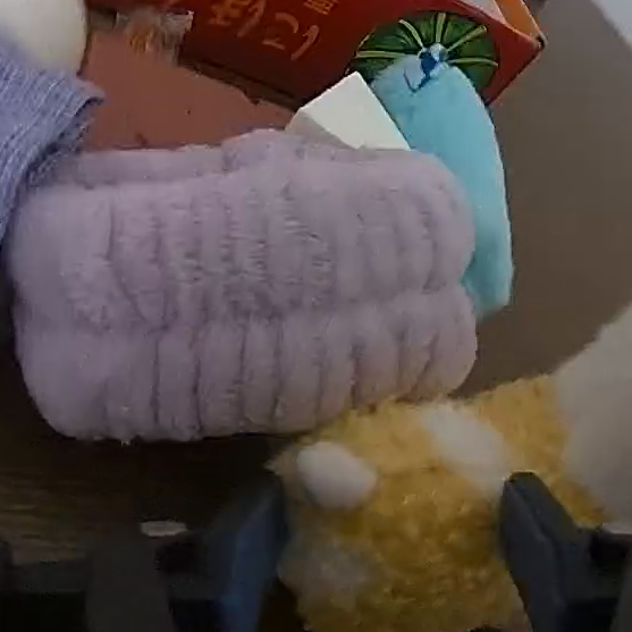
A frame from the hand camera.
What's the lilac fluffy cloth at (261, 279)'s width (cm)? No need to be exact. About 6 centimetres.
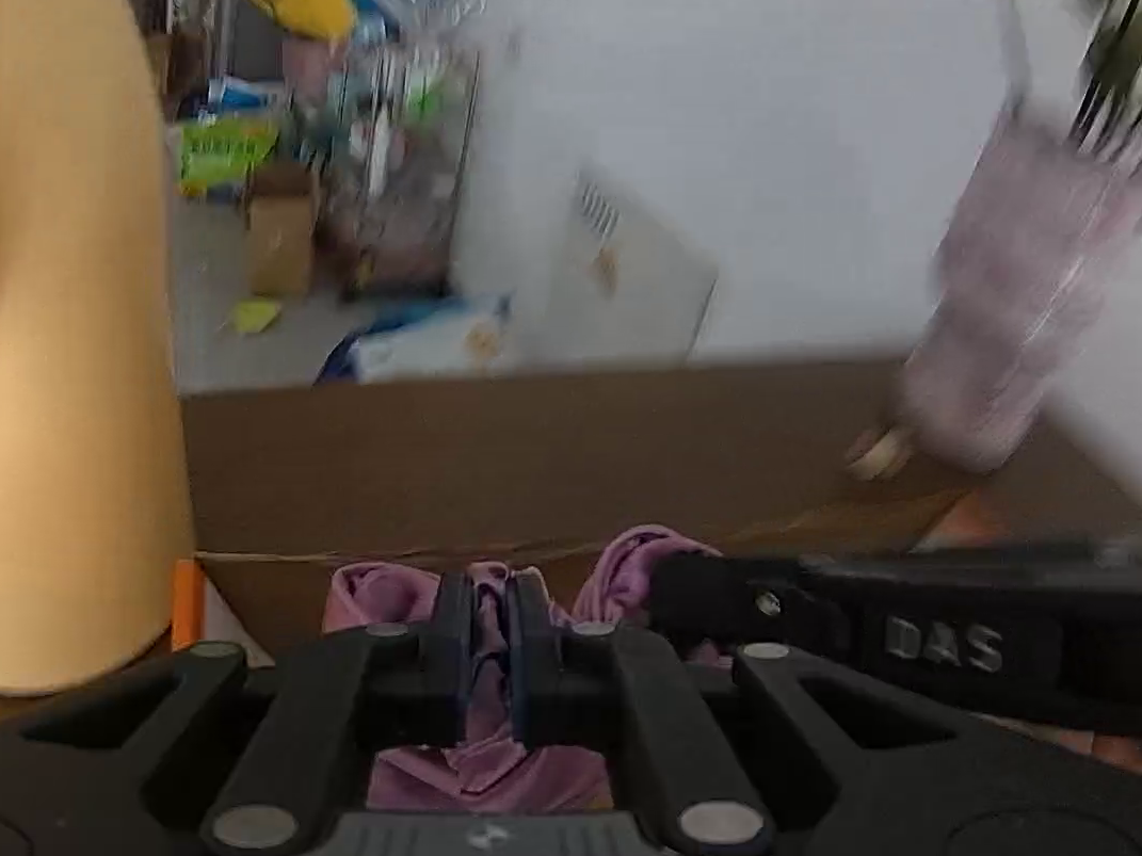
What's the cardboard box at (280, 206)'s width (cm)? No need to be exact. About 17 centimetres.
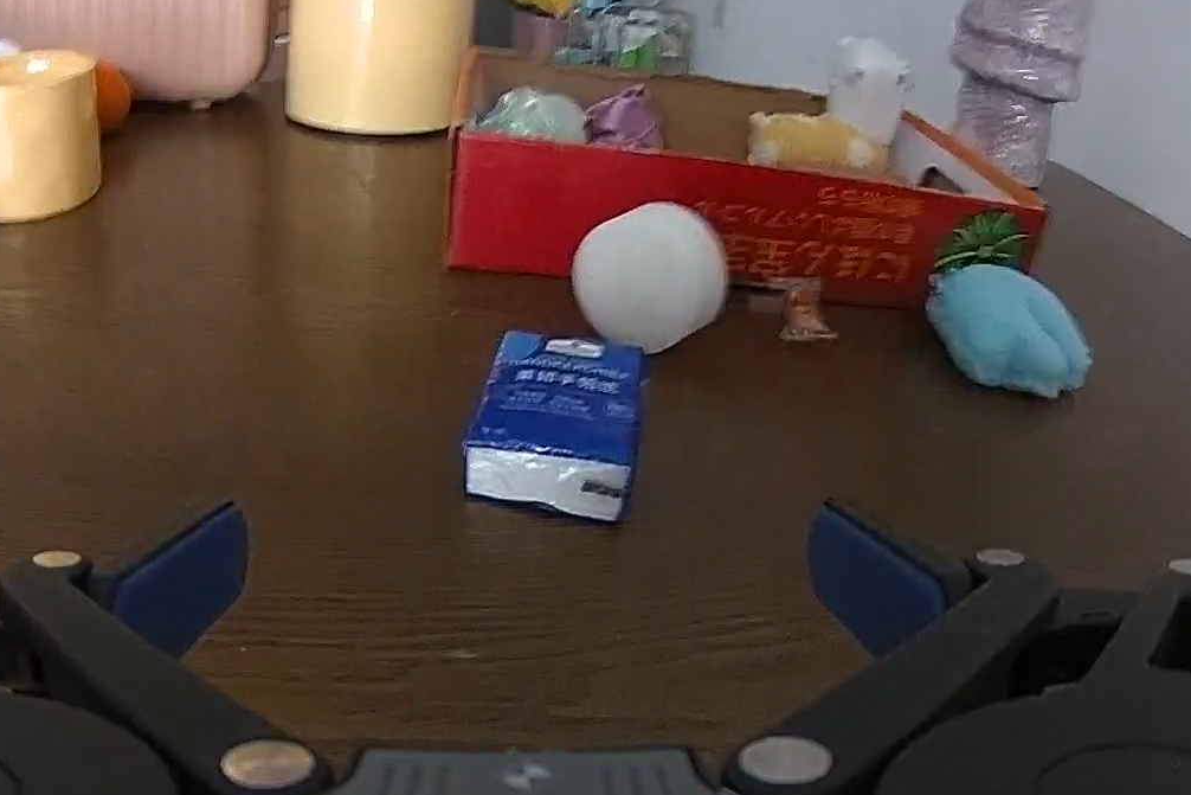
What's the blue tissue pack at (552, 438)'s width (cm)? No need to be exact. About 5 centimetres.
